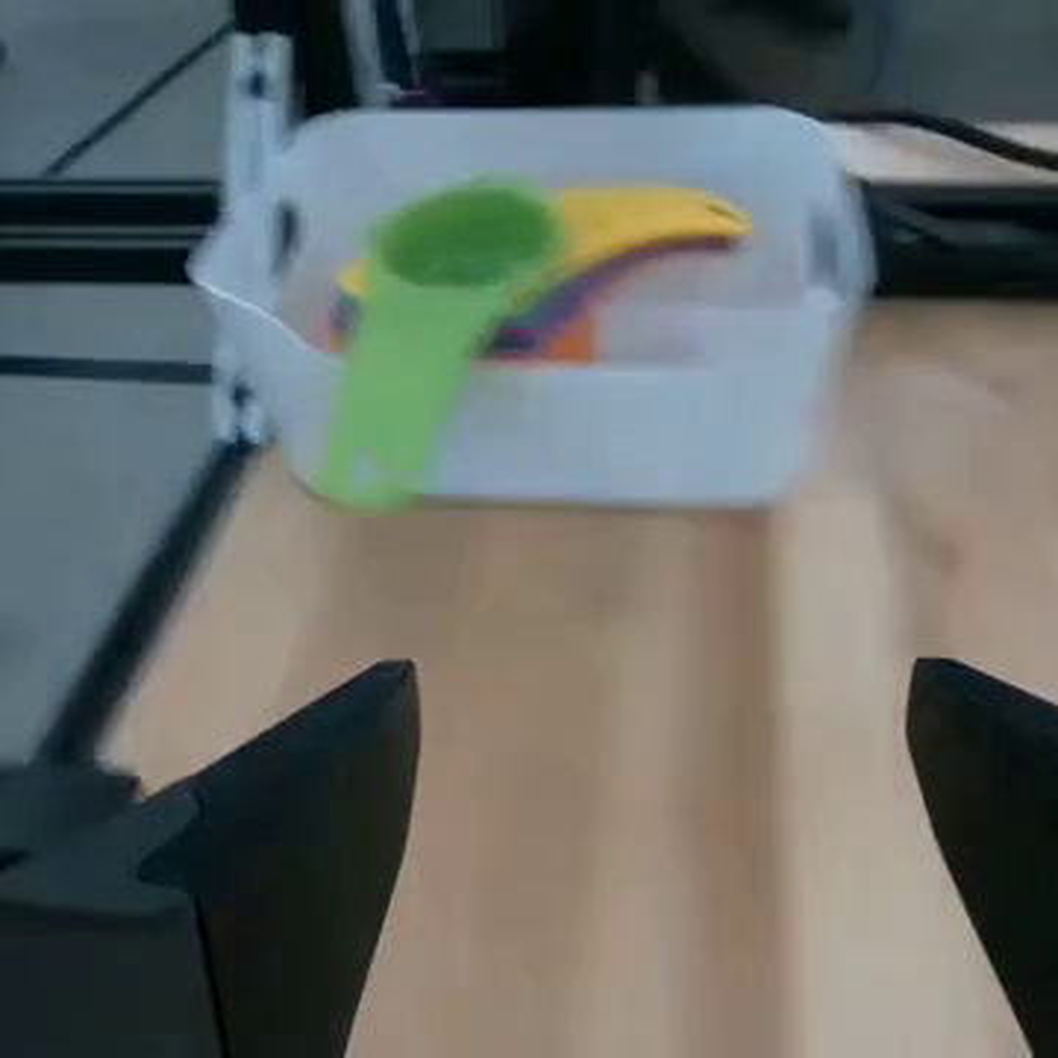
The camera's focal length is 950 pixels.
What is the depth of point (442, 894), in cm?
21.9
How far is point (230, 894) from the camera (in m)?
0.061
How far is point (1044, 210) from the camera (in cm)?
39.1
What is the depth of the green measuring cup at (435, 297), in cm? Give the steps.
True size ~ 11.6 cm
Endpoints: (317, 488), (507, 184)
Size in pixels = sqrt((507 - 317)**2 + (488 - 184)**2) = 358 px
Depth = focal length * true size / size in pixels = 950 * 11.6 / 358 = 30.8 cm
